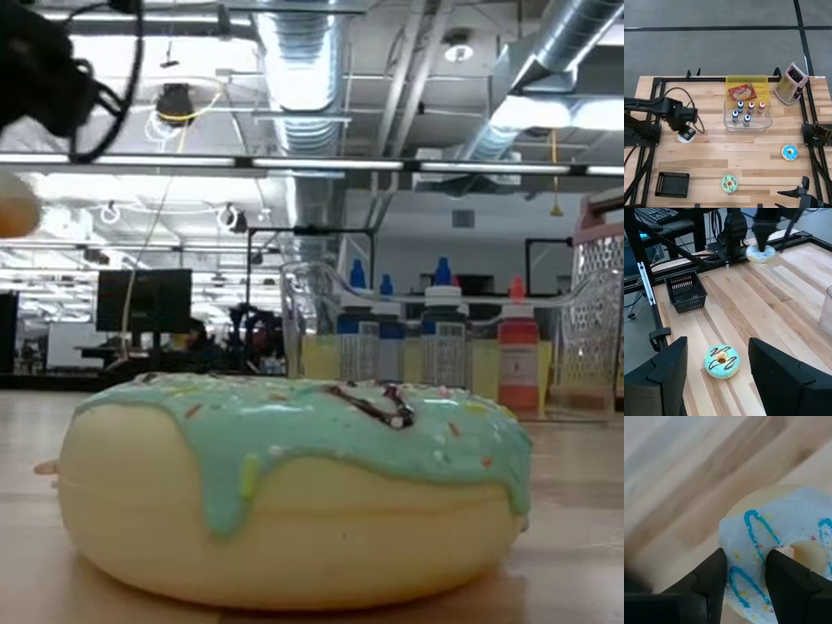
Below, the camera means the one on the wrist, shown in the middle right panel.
* **fingertip approach distance the green donut near x=722, y=361:** 265 mm
* **shift to point the gripper at the green donut near x=722, y=361:** right by 37 mm / down by 197 mm
